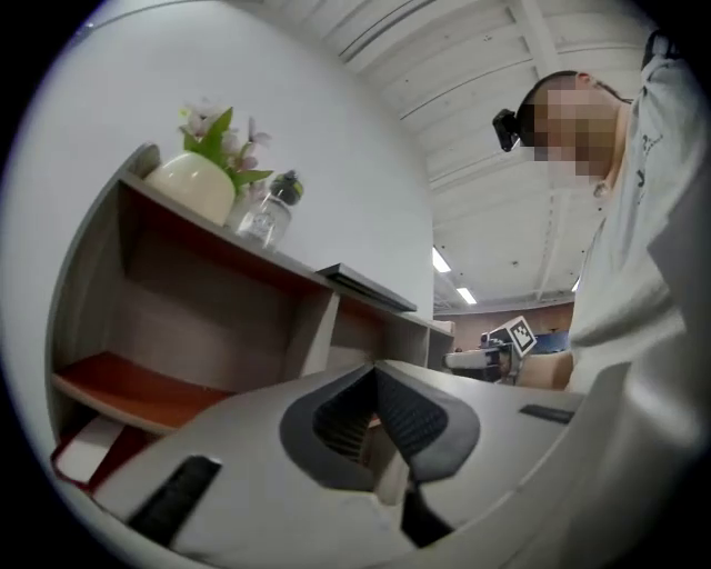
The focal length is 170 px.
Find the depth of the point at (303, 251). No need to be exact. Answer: About 358 mm from the camera.
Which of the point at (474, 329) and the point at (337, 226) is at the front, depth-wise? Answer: The point at (337, 226), by the look of it.
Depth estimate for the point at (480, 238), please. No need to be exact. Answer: Its depth is about 2198 mm.
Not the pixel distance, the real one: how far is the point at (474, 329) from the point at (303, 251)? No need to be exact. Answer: That's roughly 5490 mm.
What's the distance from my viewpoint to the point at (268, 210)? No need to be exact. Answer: Approximately 229 mm.
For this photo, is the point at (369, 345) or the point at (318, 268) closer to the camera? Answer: That would be the point at (318, 268).
